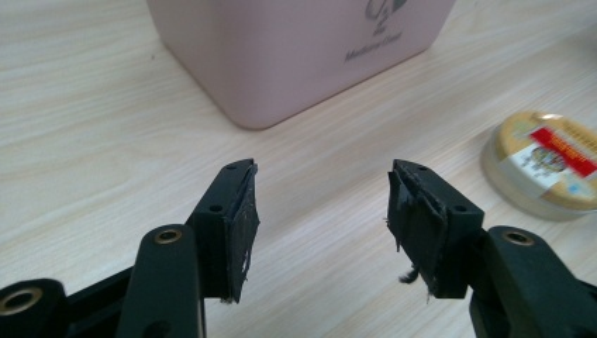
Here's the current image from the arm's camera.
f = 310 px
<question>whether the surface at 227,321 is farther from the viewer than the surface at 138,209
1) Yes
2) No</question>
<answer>2) No</answer>
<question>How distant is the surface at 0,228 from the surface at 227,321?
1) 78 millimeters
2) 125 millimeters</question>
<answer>2) 125 millimeters</answer>
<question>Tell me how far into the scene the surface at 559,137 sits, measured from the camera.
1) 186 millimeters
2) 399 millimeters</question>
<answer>1) 186 millimeters</answer>
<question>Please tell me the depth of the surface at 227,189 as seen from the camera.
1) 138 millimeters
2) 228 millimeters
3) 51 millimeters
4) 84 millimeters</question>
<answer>4) 84 millimeters</answer>
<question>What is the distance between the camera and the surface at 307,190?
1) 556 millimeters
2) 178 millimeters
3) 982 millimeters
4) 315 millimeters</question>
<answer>2) 178 millimeters</answer>
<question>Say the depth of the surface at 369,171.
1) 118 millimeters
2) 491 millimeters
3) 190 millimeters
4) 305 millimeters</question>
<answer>3) 190 millimeters</answer>
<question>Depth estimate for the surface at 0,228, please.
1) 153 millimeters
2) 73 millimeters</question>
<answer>1) 153 millimeters</answer>
